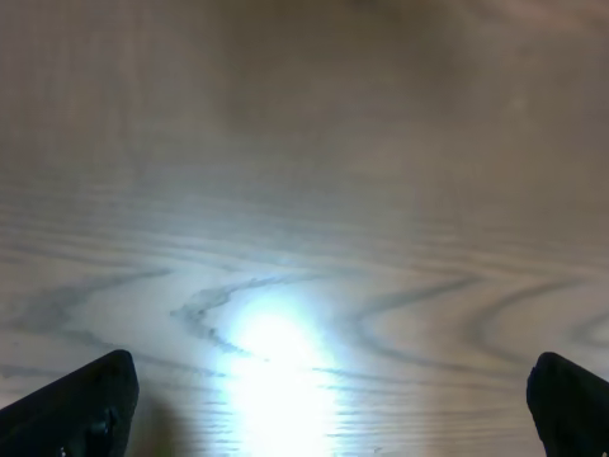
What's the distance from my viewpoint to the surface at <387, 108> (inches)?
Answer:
about 10.7 inches
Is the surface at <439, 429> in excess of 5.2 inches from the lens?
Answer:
yes
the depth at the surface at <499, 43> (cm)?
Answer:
about 26.9 centimetres
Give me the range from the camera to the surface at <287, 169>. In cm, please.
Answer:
about 27.3 centimetres
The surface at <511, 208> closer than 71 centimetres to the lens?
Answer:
yes
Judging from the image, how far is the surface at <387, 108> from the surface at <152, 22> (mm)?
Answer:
about 153 millimetres
